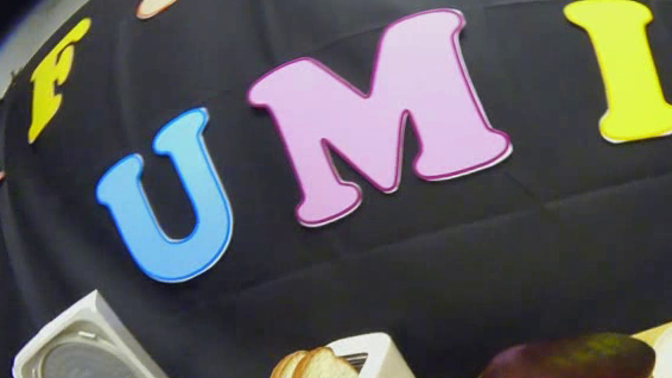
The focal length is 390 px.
How far is the point at (335,123) from where the picture was taken? -> 0.635 meters
Work out how far the point at (644,51) is from the camera's viewpoint. -> 0.478 meters
Which is closer to the camera if you compare the point at (485,196) and the point at (241,138)? -> The point at (485,196)
Work out whether the point at (445,36) or the point at (234,265) is the more distant one. -> The point at (234,265)
what depth is the point at (305,269) at -> 0.681 meters
If you measured straight from the point at (644,51) to the point at (485,196) with a ruler, what would you get? -> 0.429 meters
Any idea how far the point at (335,123) is from the point at (234,265)? -> 0.341 meters
